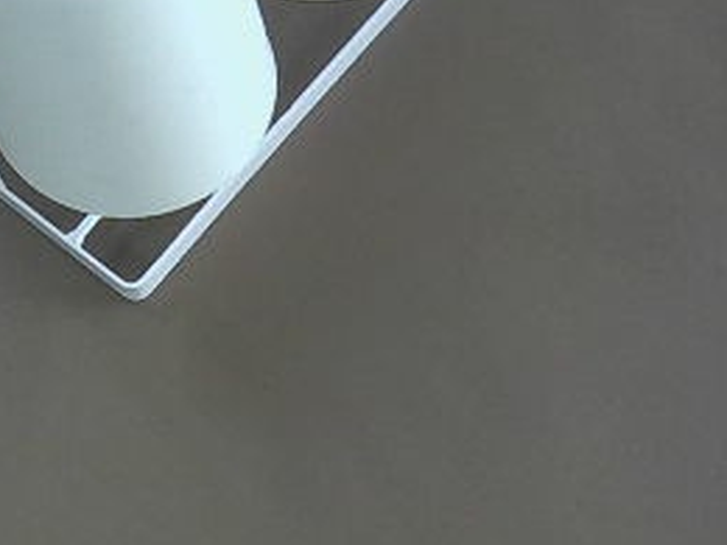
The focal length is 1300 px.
1. Does point (197, 174) or point (420, 510) sit farther from the camera?
point (420, 510)
2. Point (208, 29) or point (34, 459): which one is nearer the camera?
point (208, 29)
3. Estimate the camera's range to point (395, 57). Report lengths in metres. Just the number.
0.446
4. Checking: how far is point (711, 487) from my camera right now? Report lengths in metres. Just the number.
0.406
5. Estimate depth: point (543, 143). Report lengths in metres. Just the number.
0.439
6. In three-dimensional space, how far apart are point (711, 487) and point (543, 143)? Report lengths in metres. Just the number.
0.125
